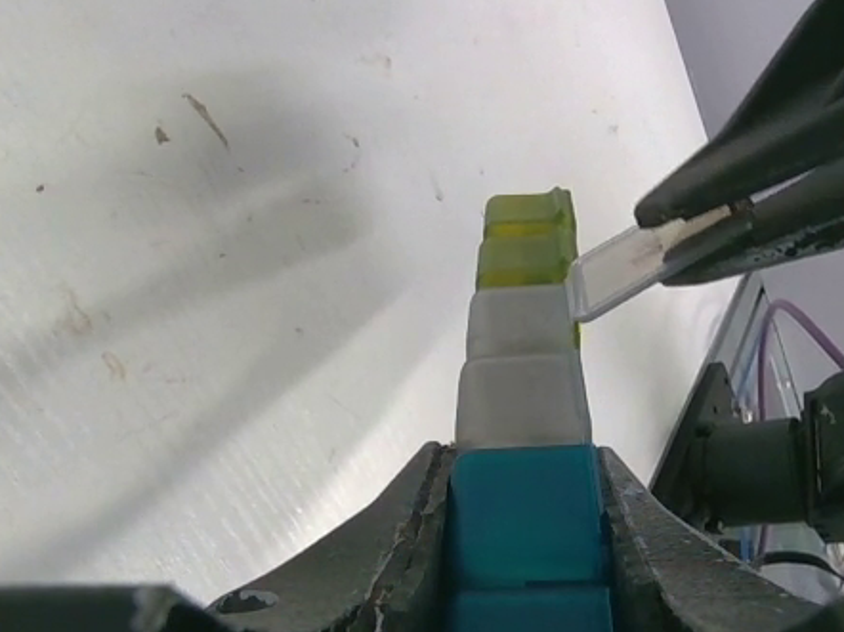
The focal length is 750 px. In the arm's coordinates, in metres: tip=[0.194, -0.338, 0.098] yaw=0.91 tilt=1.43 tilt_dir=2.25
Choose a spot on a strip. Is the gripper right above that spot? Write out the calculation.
Strip: at (524, 356)
Spot straight below the gripper: (257, 508)
Error right in the picture ≈ -0.014 m, after correcting for the viewing angle (in raw pixels, the point is right of the landing spot)
Error up in the picture ≈ 0.016 m
Picture right, in the arm's axes = (cos(yaw), sin(yaw)) = (cos(0.91), sin(0.91)) = (0.614, 0.790)
Picture up, in the arm's axes = (-sin(yaw), cos(yaw)) = (-0.790, 0.614)
Move = error right × picture right + error up × picture up = -0.014 × (0.614, 0.790) + 0.016 × (-0.790, 0.614) = (-0.021, -0.001) m
Goal = tip + move = (0.194, -0.338) + (-0.021, -0.001) = (0.173, -0.339) m
Length of the move = √((-0.021)² + (-0.001)²) = 0.021 m
Lined up (within 0.02 m)? 0.021 ≥ 0.02, so no
